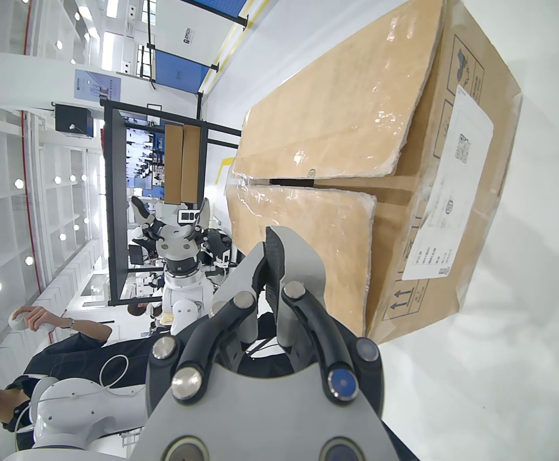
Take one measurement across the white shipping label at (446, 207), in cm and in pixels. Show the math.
Real size: about 13.0 cm
Edge pixels: (426, 278), (477, 104)
Size in the image = sqrt((477 - 426)^2 + (278 - 104)^2) = 181 px
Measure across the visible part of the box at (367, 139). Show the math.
Real size: about 27.1 cm
Edge pixels: (312, 62), (469, 280)
Size in the image = sqrt((469 - 312)^2 + (280 - 62)^2) = 269 px
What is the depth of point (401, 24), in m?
0.12
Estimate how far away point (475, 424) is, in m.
0.21
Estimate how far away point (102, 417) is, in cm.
37.7
